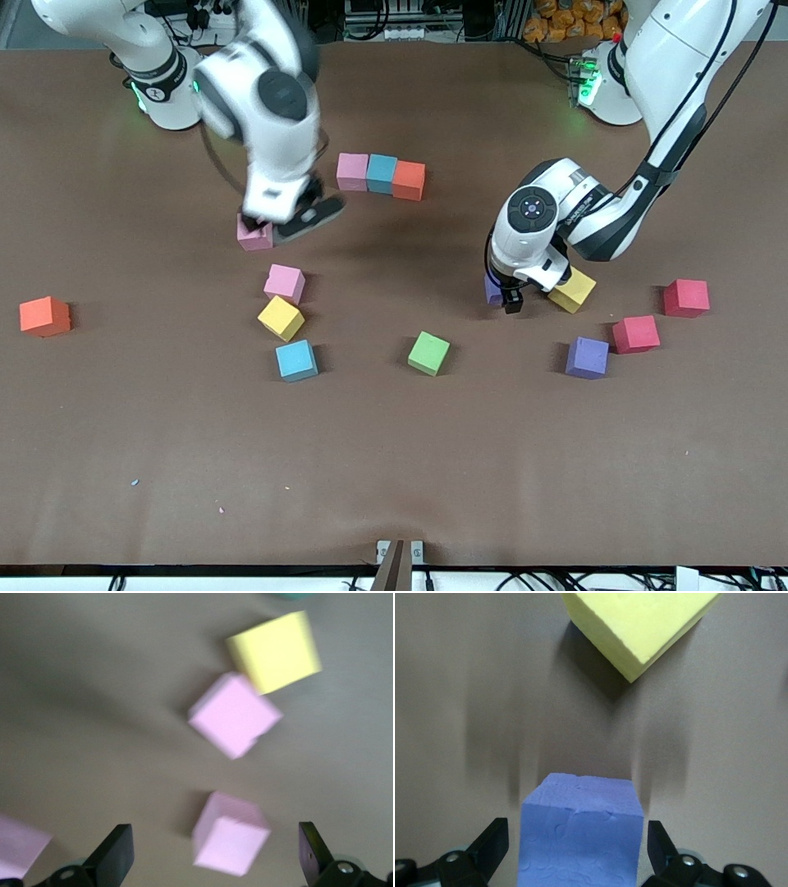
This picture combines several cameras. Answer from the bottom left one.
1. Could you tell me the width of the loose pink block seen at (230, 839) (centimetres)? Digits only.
8.2
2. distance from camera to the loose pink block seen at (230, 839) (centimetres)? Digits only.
30.2
